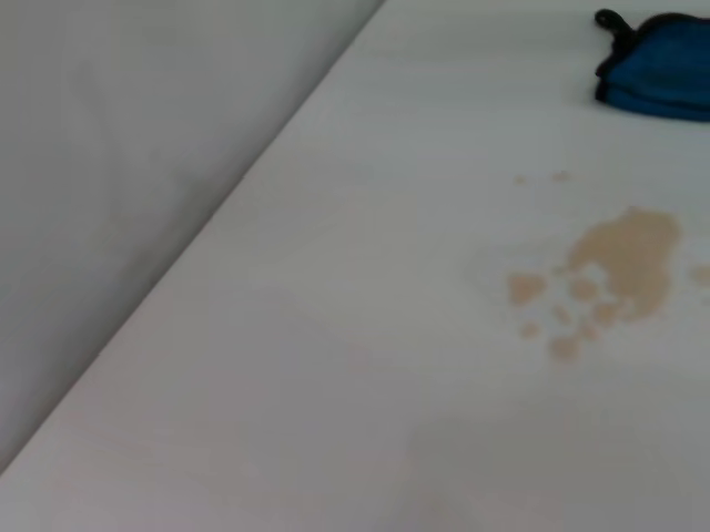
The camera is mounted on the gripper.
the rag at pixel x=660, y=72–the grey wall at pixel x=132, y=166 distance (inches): 16.1
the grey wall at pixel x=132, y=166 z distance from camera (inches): 19.1
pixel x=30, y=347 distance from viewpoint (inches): 17.7
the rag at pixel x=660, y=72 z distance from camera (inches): 20.9
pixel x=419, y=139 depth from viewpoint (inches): 22.2
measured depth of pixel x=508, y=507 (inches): 13.9
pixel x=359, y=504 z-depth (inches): 14.7
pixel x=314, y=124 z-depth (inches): 24.3
